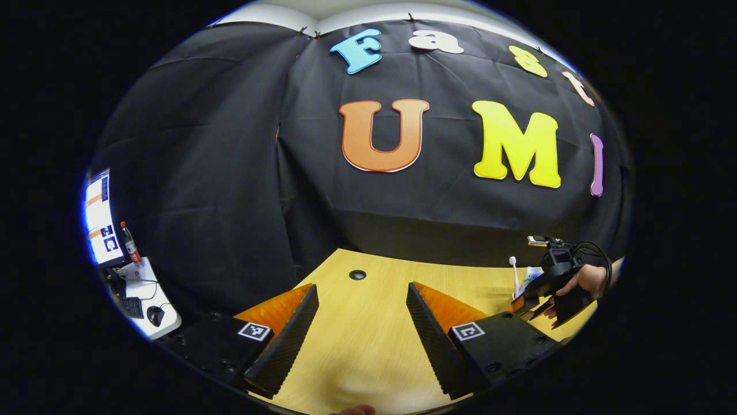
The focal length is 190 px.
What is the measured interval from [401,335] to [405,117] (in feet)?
2.276

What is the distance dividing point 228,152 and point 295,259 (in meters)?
0.565

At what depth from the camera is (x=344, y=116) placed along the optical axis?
587 mm

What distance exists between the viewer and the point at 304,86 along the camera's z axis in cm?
55.4

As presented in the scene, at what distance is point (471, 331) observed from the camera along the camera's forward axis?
0.060m

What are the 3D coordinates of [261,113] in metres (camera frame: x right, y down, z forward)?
(-0.406, -0.411, 0.513)

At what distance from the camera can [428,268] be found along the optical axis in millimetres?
565

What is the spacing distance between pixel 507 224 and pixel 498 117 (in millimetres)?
408

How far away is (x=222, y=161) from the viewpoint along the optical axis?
0.452m

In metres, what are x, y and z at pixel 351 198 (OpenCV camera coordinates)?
(-0.057, -0.042, 0.619)

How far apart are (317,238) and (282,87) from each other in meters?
0.752

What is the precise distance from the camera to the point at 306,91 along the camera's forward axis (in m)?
0.559

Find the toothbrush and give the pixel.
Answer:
[516,286]

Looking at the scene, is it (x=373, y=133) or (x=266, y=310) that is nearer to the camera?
(x=266, y=310)

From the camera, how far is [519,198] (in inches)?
17.76

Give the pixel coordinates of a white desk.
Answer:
(136, 289)

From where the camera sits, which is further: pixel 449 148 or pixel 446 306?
pixel 449 148

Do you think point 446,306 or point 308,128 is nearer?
point 446,306

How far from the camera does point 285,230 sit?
2.211ft
